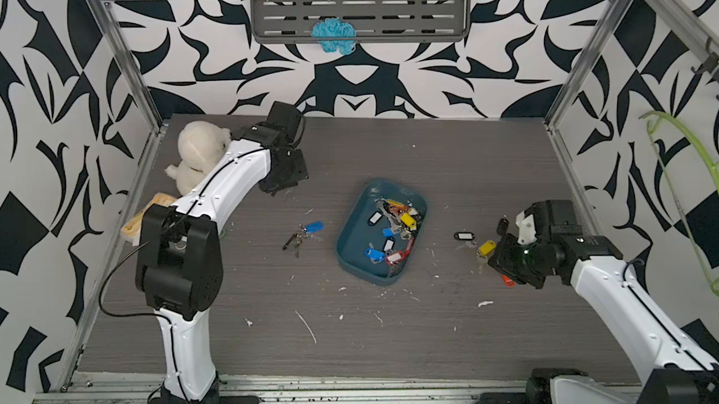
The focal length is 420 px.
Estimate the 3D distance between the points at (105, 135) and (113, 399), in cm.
57.8
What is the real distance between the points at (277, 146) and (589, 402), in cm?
57.0
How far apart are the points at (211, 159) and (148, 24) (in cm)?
39.4
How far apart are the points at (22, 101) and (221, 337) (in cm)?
56.9
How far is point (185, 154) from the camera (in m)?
0.909
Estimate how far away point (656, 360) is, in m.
0.443
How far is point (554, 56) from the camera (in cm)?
112.0
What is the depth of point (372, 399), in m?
0.786
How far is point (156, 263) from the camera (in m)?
0.516
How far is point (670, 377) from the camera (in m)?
0.414
